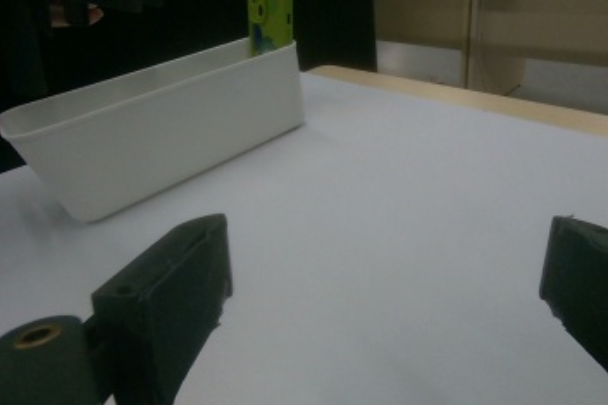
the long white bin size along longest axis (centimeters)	25.8
